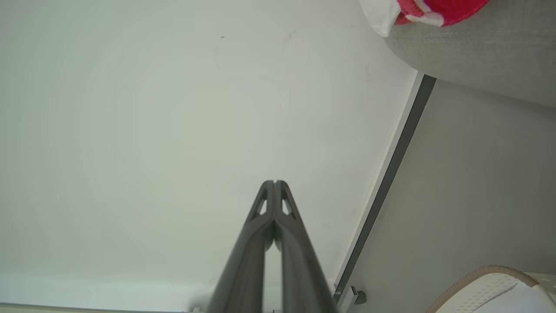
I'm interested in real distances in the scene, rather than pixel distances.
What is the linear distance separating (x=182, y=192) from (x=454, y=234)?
31.43 inches

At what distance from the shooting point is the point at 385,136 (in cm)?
65.3

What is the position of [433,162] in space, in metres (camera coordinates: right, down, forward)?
(0.449, -0.034, 0.597)

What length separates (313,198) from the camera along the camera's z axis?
2.467 ft

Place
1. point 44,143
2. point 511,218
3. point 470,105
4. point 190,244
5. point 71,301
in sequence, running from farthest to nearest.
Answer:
1. point 71,301
2. point 190,244
3. point 44,143
4. point 470,105
5. point 511,218

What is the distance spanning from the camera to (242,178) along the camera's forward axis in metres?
0.701

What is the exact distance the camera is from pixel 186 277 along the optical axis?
3.041 feet

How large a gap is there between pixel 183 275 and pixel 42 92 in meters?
0.800

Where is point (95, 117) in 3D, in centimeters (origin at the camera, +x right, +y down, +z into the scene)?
(-51.3, -16.3, 58.5)

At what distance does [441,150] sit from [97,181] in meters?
1.055

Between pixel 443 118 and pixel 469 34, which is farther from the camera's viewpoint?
pixel 443 118

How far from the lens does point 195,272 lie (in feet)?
3.004

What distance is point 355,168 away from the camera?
0.702 m

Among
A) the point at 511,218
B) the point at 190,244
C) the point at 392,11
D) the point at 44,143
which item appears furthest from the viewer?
the point at 190,244

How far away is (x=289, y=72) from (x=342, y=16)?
0.176 m

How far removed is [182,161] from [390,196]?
73.6 cm

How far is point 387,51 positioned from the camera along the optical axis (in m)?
0.537

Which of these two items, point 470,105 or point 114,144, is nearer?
point 470,105

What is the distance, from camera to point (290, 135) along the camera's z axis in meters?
0.637

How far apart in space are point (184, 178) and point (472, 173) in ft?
2.596

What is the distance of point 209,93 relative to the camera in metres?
0.570

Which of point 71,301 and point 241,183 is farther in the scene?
point 71,301

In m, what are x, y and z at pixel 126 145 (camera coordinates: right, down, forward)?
(-0.455, -0.088, 0.631)
